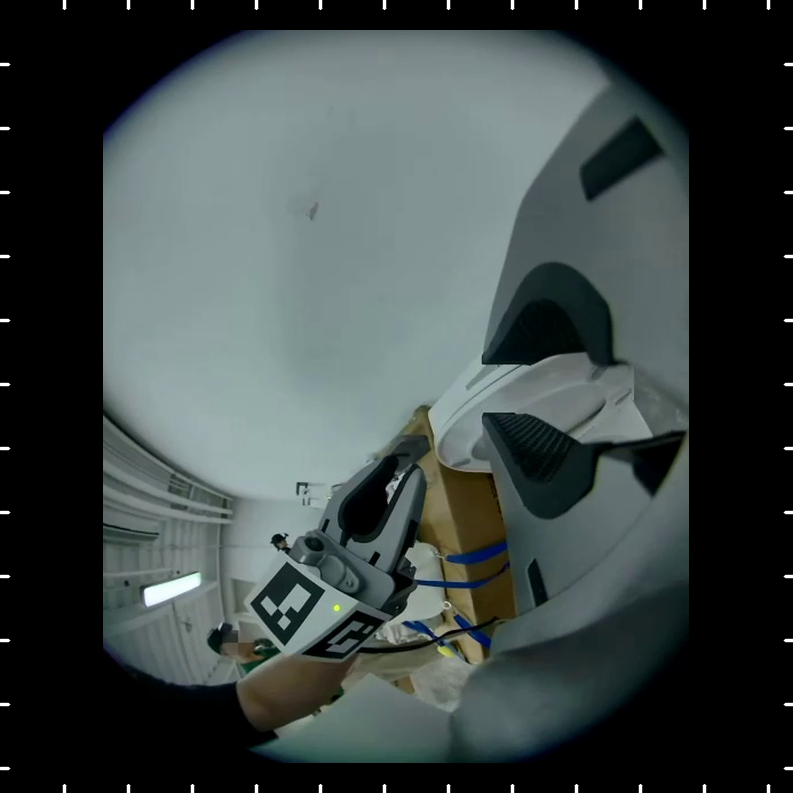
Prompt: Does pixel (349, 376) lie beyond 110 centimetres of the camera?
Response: Nope

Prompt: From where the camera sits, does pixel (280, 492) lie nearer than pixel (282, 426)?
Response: Nope

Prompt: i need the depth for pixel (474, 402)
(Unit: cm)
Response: 18.8

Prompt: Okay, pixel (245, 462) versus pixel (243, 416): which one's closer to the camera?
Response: pixel (243, 416)

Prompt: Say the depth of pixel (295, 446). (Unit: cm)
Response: 72.9

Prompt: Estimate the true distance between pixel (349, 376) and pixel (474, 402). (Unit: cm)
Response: 33.1

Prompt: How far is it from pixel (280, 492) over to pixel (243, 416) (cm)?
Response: 179.6

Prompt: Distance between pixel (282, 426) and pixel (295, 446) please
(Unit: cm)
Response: 19.3

